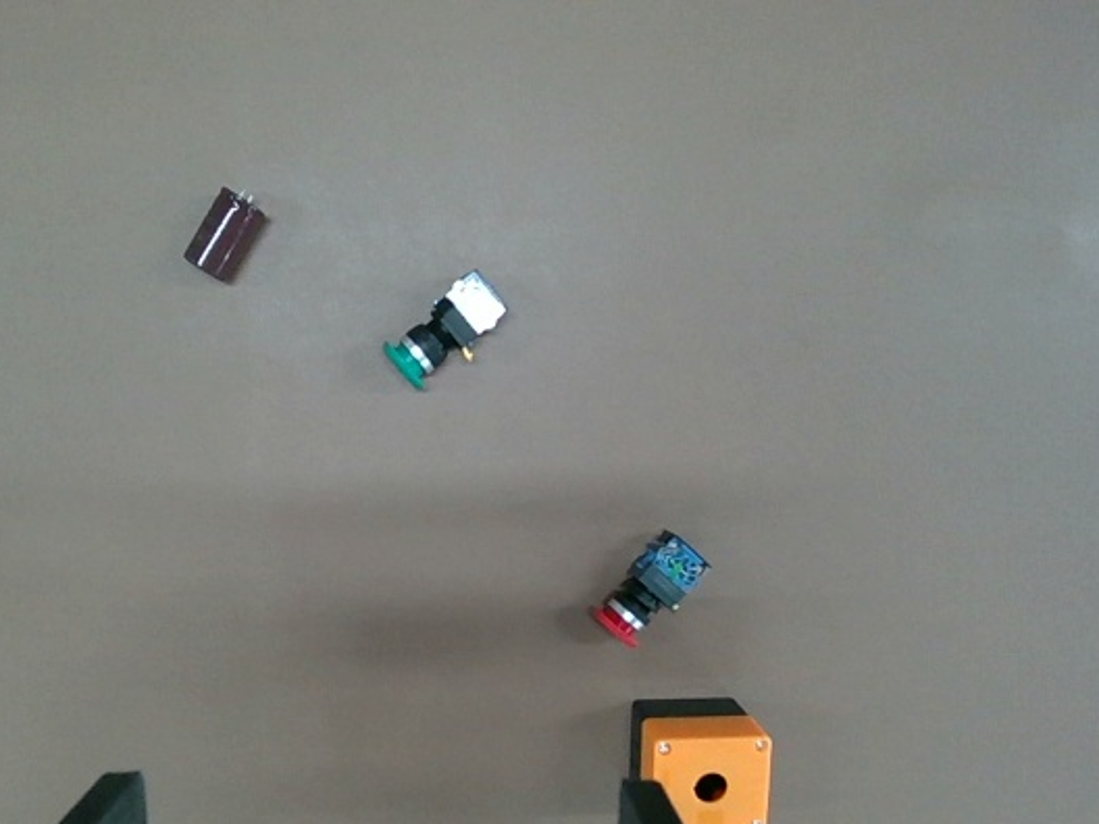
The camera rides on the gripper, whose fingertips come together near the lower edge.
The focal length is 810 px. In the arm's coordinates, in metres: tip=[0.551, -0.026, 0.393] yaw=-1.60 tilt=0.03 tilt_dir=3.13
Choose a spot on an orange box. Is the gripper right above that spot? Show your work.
Orange box: at (702, 748)
Where the gripper would land: (420, 506)
Error right in the picture ≈ 0.182 m
Error up in the picture ≈ -0.153 m
Picture right, in the arm's axes = (cos(yaw), sin(yaw)) = (cos(-1.60), sin(-1.60)) = (-0.029, -1.000)
Picture up, in the arm's axes = (-sin(yaw), cos(yaw)) = (1.000, -0.029)
Move = error right * picture right + error up * picture up = 0.182 * (-0.029, -1.000) + (-0.153) * (1.000, -0.029) = (-0.158, -0.178) m
New position = tip + move = (0.551, -0.026) + (-0.158, -0.178) = (0.393, -0.204) m
Length of the move = sqrt((-0.158)^2 + (-0.178)^2) = 0.238 m
Lined up (within 0.02 m)? 0.238 >= 0.02, so no
